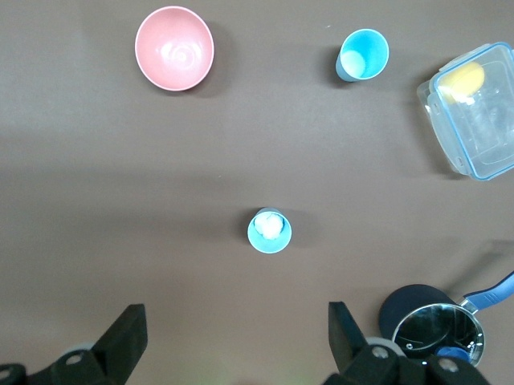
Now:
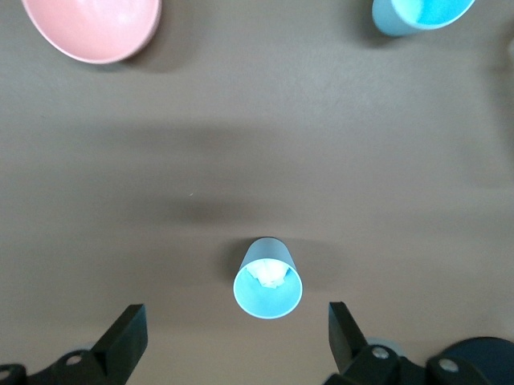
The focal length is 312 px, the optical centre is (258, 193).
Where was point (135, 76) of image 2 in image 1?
[190, 99]
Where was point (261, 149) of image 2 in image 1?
[267, 148]
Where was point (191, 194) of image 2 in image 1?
[220, 176]
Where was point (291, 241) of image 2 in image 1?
[284, 210]
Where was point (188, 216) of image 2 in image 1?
[216, 191]
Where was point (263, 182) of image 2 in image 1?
[267, 169]
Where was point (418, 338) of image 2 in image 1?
[372, 286]
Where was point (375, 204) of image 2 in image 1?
[340, 186]
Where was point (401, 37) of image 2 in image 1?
[353, 82]
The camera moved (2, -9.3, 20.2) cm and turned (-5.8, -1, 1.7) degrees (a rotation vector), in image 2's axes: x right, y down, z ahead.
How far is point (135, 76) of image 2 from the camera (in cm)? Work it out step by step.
Match in image 1: (190, 99)
Lens distortion: small
With the camera's turn undone = (190, 99) rotated by (5.8, 1, -1.7) degrees = (190, 66)
Shift in x = 190 - 135 = 55 px
Pixels from centre = 190 - 258 = -68 px
Depth = (focal length * move right - pixels from centre * move ahead) / shift = (312 * 2 - (-68) * 20.2) / 55 = (624 - (-1373.6)) / 55 = 1997.6 / 55 = 36.3 cm
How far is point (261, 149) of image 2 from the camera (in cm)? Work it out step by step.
Match in image 1: (267, 148)
Lens distortion: small
With the camera's turn undone = (267, 148) rotated by (5.8, 1, -1.7) degrees = (271, 115)
Shift in y = 115 - 149 = -34 px
Pixels from centre = 115 - 193 = -78 px
Depth = (focal length * move down - pixels from centre * move ahead) / shift = (312 * (-9.3) - (-78) * 20.2) / (-34) = (-2901.6 - (-1575.6)) / (-34) = -1326 / (-34) = 39.0 cm
